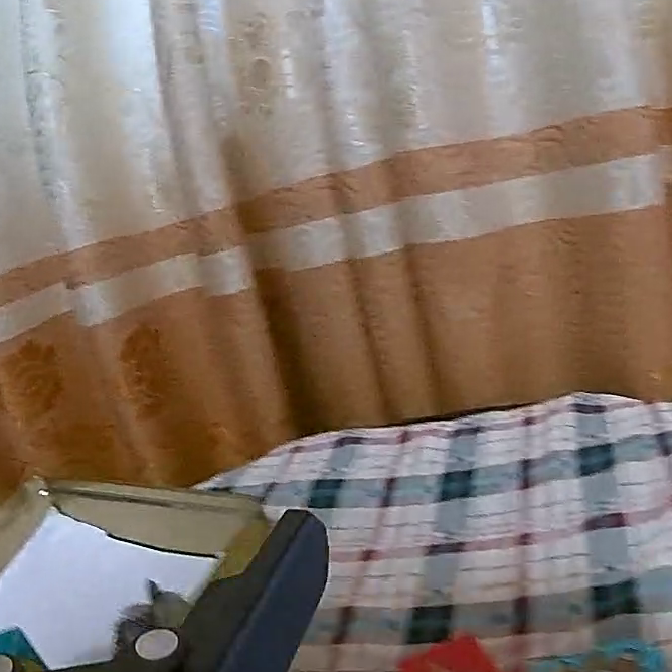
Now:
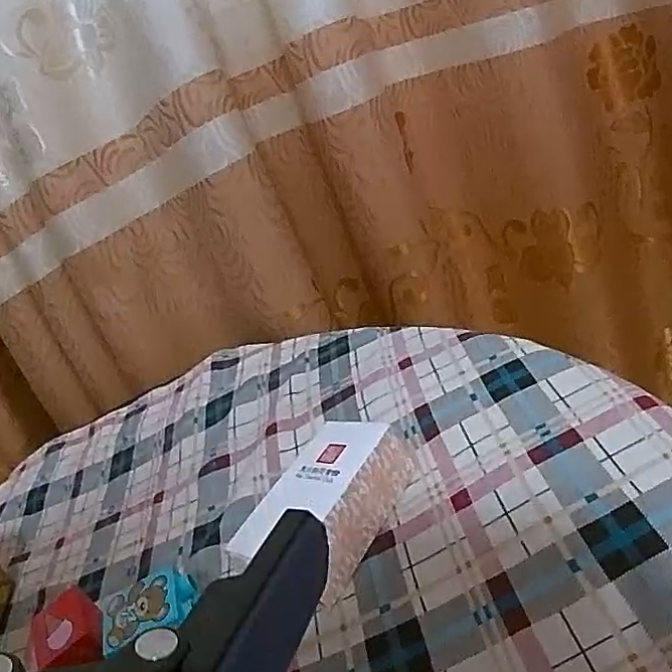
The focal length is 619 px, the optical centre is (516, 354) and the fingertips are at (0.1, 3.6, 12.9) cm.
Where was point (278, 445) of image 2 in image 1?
out of view
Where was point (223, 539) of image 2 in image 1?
[648, 609]
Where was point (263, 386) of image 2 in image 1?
[651, 448]
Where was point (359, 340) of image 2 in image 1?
out of view
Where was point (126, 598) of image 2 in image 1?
[576, 666]
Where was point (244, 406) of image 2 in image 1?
[633, 465]
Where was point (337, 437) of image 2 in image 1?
out of view
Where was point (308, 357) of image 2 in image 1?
out of view
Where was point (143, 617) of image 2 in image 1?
out of view
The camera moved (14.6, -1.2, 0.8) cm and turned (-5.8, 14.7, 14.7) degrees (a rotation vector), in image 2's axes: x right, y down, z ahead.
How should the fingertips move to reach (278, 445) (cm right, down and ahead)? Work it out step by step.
Match in image 1: out of view, so can't triangulate
Depth by eye ≈ 29.8 cm
Right of the camera ≈ -12.2 cm
Down from the camera ≈ 4.7 cm
Offset = (right, down, depth) - fingertips = (-12.2, 4.7, 29.8) - (0.1, 3.6, 12.9) = (-12.3, 1.1, 16.9) cm
Between the fingers? no
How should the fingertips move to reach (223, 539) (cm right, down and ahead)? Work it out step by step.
Match in image 1: (648, 609)
Lens distortion: too large to triangulate
Depth by eye ≈ 25.0 cm
Right of the camera ≈ -13.3 cm
Down from the camera ≈ 8.4 cm
Offset = (right, down, depth) - fingertips = (-13.3, 8.4, 25.0) - (0.1, 3.6, 12.9) = (-13.4, 4.8, 12.1) cm
Between the fingers? no
